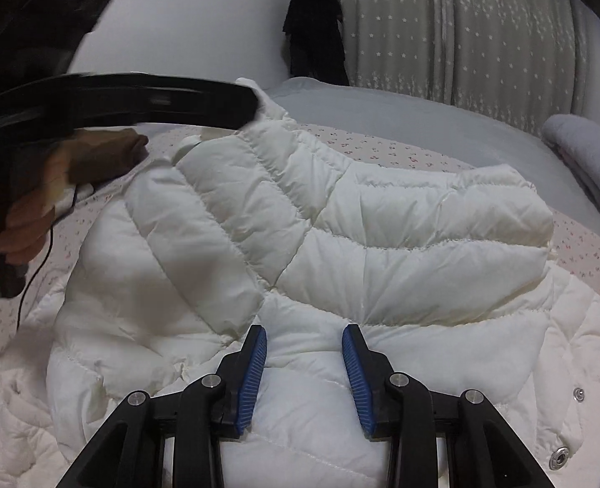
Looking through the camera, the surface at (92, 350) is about eleven centimetres away.
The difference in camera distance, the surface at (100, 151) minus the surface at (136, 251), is twenty-nine centimetres.
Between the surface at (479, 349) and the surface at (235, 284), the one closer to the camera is the surface at (479, 349).
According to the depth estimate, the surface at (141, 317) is thirteen centimetres from the camera.
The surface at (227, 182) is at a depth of fifteen centimetres.
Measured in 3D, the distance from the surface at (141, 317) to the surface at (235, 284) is six centimetres.
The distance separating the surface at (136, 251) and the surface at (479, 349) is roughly nineteen centimetres.
